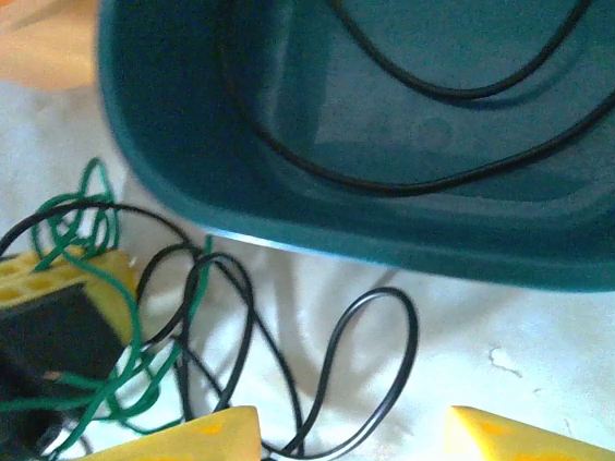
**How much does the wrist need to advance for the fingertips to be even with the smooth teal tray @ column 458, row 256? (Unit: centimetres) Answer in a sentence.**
Ignoring sideways offset, the smooth teal tray @ column 458, row 256 is ahead of the fingertips along the gripper's axis by 0.6 cm.

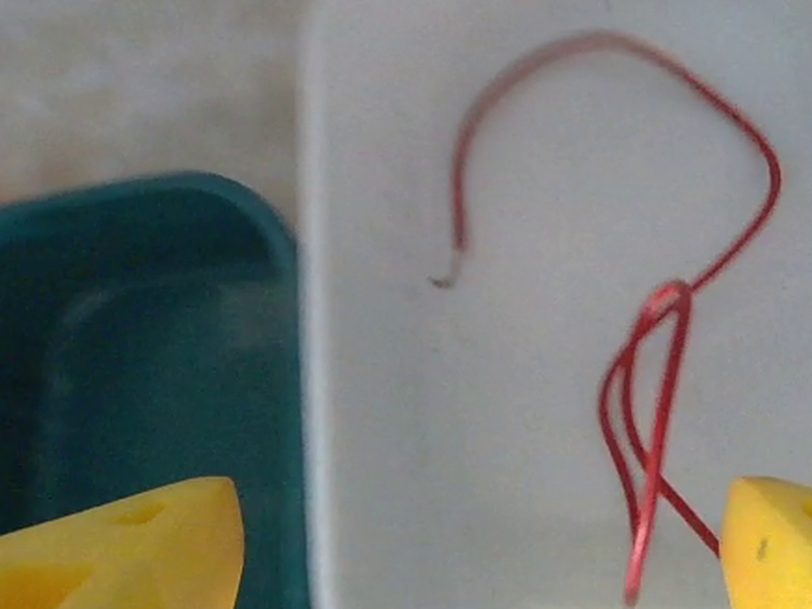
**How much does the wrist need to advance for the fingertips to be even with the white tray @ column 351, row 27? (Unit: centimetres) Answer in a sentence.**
Ignoring sideways offset, the white tray @ column 351, row 27 is ahead of the fingertips along the gripper's axis by 16.9 cm.

